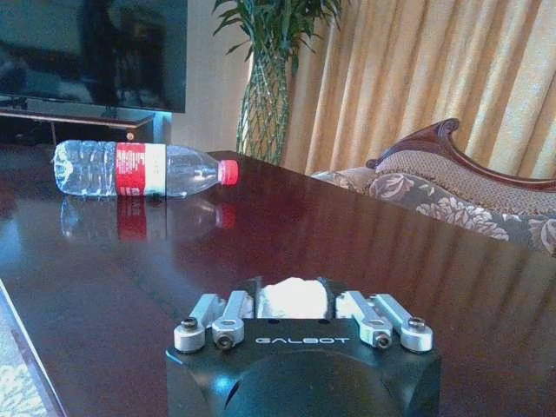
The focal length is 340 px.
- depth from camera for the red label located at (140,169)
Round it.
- It's about 39 centimeters away.
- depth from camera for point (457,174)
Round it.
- It's about 145 centimeters away.
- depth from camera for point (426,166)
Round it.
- It's about 149 centimeters away.
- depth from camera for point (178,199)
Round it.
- It's about 43 centimeters away.
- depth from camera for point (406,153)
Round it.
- It's about 159 centimeters away.
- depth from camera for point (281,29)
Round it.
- It's about 179 centimeters away.
